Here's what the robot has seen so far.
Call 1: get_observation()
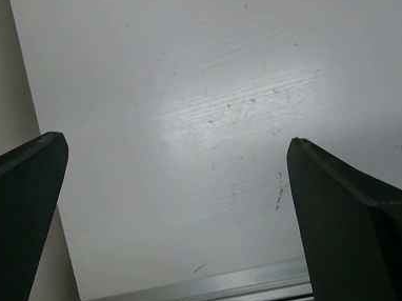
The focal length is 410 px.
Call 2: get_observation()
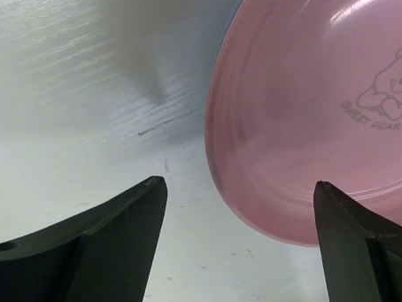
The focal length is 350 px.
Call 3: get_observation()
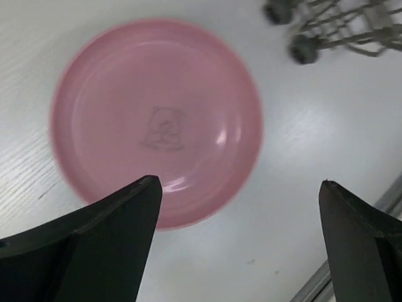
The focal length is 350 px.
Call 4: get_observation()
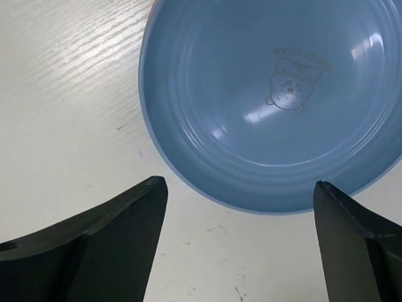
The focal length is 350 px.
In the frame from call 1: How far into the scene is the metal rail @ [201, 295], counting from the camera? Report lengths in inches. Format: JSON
{"result_in": 17.6}

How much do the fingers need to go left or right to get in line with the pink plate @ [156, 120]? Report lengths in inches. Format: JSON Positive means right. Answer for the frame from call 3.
{"right_in": -3.5}

